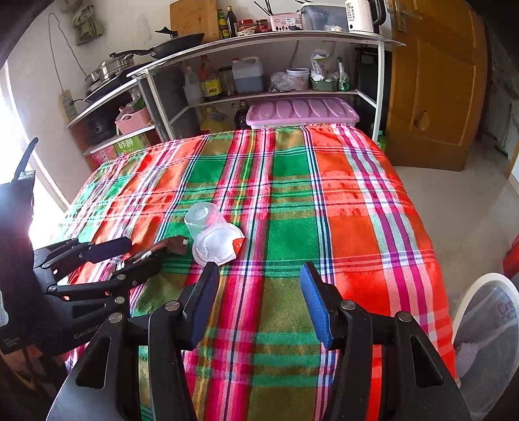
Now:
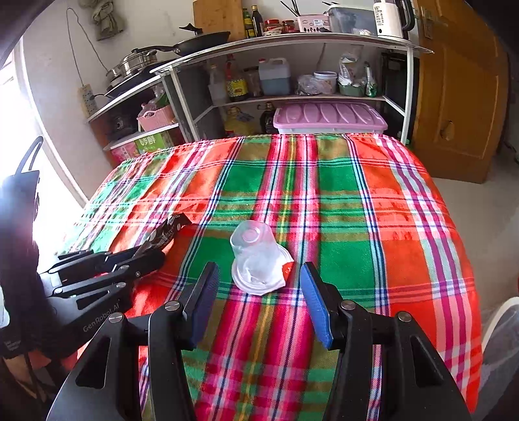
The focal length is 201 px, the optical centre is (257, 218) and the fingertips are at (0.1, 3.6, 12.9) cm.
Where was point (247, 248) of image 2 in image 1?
[206, 228]
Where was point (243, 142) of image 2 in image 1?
[208, 139]
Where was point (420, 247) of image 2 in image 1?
[369, 222]
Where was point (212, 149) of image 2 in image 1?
[181, 147]
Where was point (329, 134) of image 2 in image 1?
[287, 127]
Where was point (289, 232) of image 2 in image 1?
[242, 213]
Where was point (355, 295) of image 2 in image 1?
[298, 264]
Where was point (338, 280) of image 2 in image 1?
[284, 252]
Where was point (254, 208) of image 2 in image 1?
[213, 196]
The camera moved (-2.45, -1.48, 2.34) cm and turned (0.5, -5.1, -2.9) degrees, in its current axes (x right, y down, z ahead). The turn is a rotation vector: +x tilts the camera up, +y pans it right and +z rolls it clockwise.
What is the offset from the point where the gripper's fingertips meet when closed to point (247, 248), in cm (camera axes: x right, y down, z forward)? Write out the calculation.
Match in image 1: (206, 228)
Lens distortion: too large to triangulate
Estimated depth ≈ 13.2 cm
Right of the camera = (x − centre x) × depth / focal length = (247 − 257) × 13.2 / 201 = -0.7 cm
Down from the camera = (y − centre y) × depth / focal length = (248 − 218) × 13.2 / 201 = 2.0 cm
From the fingertips = (right, down, depth) − fingertips = (-0.7, 2.0, 13.2) − (0.1, 3.6, 12.9) = (-0.8, -1.6, 0.3) cm
If I closed now, would that point be between the fingertips? maybe
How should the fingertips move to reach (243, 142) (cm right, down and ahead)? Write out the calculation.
Match in image 1: (208, 139)
Lens distortion: too large to triangulate
Estimated depth ≈ 28.3 cm
Right of the camera ≈ -2.1 cm
Down from the camera ≈ -11.4 cm
From the fingertips = (right, down, depth) − fingertips = (-2.1, -11.4, 28.3) − (0.1, 3.6, 12.9) = (-2.2, -15.0, 15.4) cm
If I closed now, would that point be between the fingertips? no
